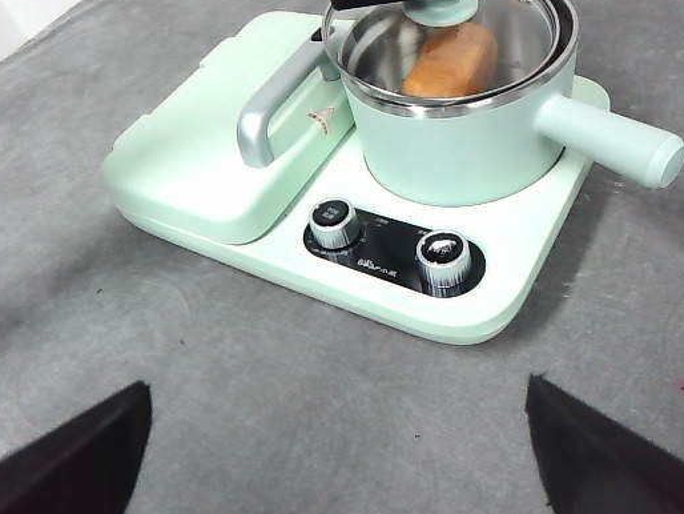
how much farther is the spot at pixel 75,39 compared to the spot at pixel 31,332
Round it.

roughly 34 cm

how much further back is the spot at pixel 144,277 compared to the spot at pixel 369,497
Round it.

roughly 16 cm

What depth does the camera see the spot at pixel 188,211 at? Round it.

roughly 44 cm

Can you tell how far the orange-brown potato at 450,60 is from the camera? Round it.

roughly 40 cm

